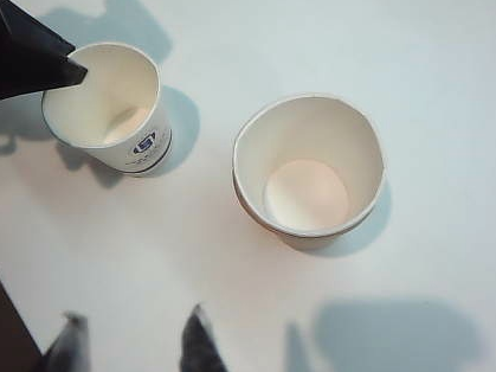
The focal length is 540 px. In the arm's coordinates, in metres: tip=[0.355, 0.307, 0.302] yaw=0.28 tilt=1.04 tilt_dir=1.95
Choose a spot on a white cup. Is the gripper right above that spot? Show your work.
White cup: at (109, 116)
Going straight down, the gripper lands at: (250, 369)
Gap right in the picture ≈ -0.098 m
Gap up in the picture ≈ 0.167 m
Picture right, in the arm's axes = (cos(yaw), sin(yaw)) = (cos(0.28), sin(0.28)) = (0.961, 0.276)
Picture up, in the arm's axes = (-sin(yaw), cos(yaw)) = (-0.276, 0.961)
Move = gap right × picture right + gap up × picture up = -0.098 × (0.961, 0.276) + 0.167 × (-0.276, 0.961) = (-0.140, 0.133) m
Target = tip + move = (0.355, 0.307) + (-0.140, 0.133) = (0.215, 0.440) m
Length of the move = √((-0.140)² + 0.133²) = 0.193 m
Lined up (within 0.02 m)? 0.193 ≥ 0.02, so no
